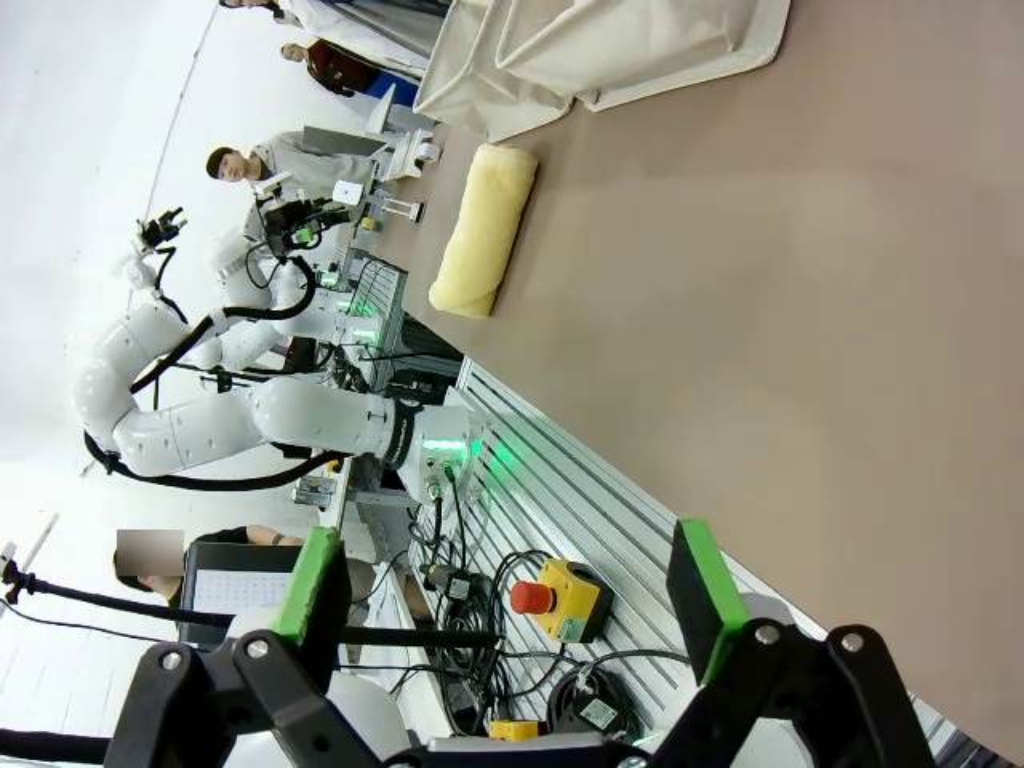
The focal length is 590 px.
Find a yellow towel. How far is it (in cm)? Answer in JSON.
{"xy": [503, 172], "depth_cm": 64.2}
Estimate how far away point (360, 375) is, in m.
2.165
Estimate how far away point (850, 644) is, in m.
0.085
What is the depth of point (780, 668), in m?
0.084
